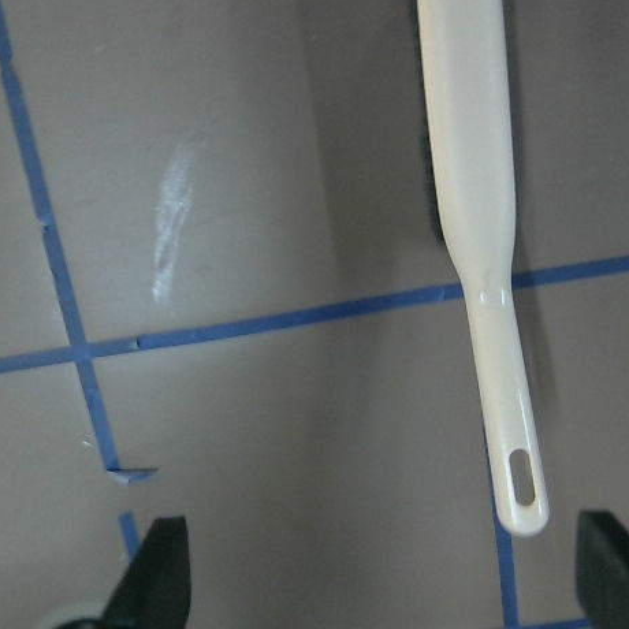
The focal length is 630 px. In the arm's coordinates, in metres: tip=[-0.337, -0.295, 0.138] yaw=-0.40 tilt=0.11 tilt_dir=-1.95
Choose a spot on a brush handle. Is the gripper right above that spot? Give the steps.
Brush handle: pixel (460, 3)
Spot straight below the gripper: (353, 349)
Offset right in the picture ≈ 0.043 m
Offset up in the picture ≈ 0.154 m
Picture right, in the arm's axes = (cos(yaw), sin(yaw)) = (cos(-0.40), sin(-0.40)) = (0.921, -0.389)
Picture up, in the arm's axes = (-sin(yaw), cos(yaw)) = (0.389, 0.921)
Move = offset right × picture right + offset up × picture up = 0.043 × (0.921, -0.389) + 0.154 × (0.389, 0.921) = (0.100, 0.125) m
Target = tip + move = (-0.337, -0.295) + (0.100, 0.125) = (-0.237, -0.170) m
Distance to move = √(0.100² + 0.125²) = 0.160 m
Lined up (within 0.02 m)? 0.160 ≥ 0.02, so no
